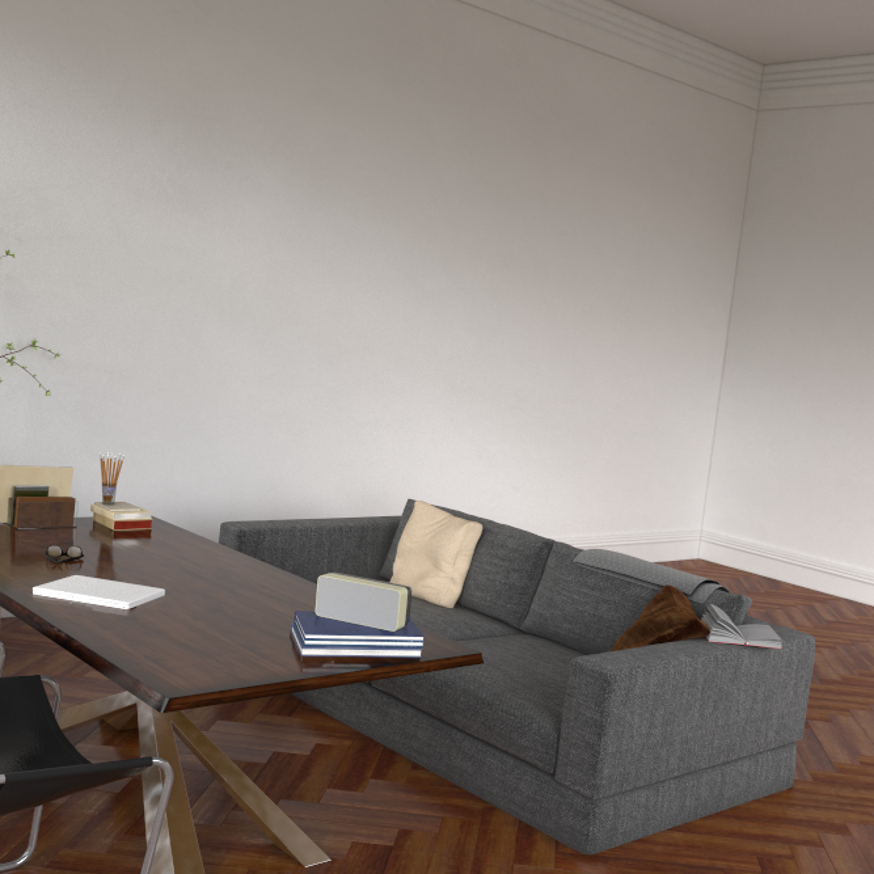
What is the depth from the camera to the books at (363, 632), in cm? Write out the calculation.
Edges: (292, 623), (422, 634)
Real span across the line of sight ≈ 38.7 cm
Span in the image = sqrt((422 - 292)^2 + (634 - 623)^2) = 130 px
Focal length ≈ 1160 px
Depth = focal length * real span / span in the image = 1160 * 38.7 / 130 = 345.3 cm
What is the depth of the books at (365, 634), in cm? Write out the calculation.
Edges: (291, 625), (423, 637)
Real span across the line of sight ≈ 39.2 cm
Span in the image = sqrt((423 - 291)^2 + (637 - 625)^2) = 133 px
Depth = focal length * real span / span in the image = 1160 * 39.2 / 133 = 341.9 cm
